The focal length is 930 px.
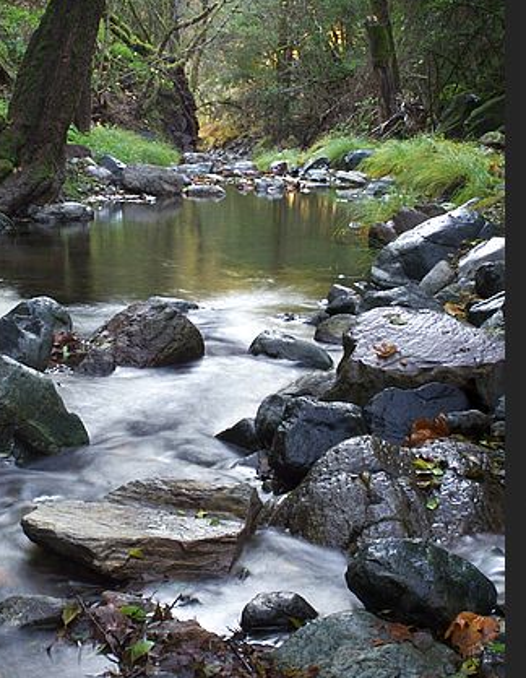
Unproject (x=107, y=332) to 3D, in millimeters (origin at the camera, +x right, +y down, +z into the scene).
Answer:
(-1116, -46, 6696)

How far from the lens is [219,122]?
38.7 m

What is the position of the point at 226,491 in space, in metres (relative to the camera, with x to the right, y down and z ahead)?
(-0.15, 0.64, 3.91)

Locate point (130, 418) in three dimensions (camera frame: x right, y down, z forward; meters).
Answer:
(-0.77, 0.47, 5.43)

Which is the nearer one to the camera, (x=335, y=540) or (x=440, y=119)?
(x=335, y=540)

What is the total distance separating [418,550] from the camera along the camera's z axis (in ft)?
9.88

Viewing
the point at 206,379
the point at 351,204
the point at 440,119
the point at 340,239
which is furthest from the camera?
the point at 440,119

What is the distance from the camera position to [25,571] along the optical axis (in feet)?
11.3

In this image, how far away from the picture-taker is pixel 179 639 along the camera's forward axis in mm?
2861

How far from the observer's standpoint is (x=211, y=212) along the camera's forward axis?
16.3 metres

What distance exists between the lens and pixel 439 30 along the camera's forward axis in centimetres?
2133

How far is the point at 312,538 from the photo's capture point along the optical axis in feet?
12.1

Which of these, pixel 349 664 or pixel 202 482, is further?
pixel 202 482

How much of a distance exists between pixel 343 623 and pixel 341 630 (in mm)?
34

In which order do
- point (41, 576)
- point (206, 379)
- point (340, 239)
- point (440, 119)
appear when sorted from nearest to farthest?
point (41, 576) < point (206, 379) < point (340, 239) < point (440, 119)

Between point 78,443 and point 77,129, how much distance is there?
15686mm

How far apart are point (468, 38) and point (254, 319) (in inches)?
602

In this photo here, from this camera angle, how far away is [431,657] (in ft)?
8.77

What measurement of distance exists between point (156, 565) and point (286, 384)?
2.83 m

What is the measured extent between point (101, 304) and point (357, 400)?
4150mm

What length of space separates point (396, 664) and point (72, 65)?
1093 centimetres

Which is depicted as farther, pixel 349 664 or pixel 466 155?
pixel 466 155

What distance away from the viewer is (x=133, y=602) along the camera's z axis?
3.12m
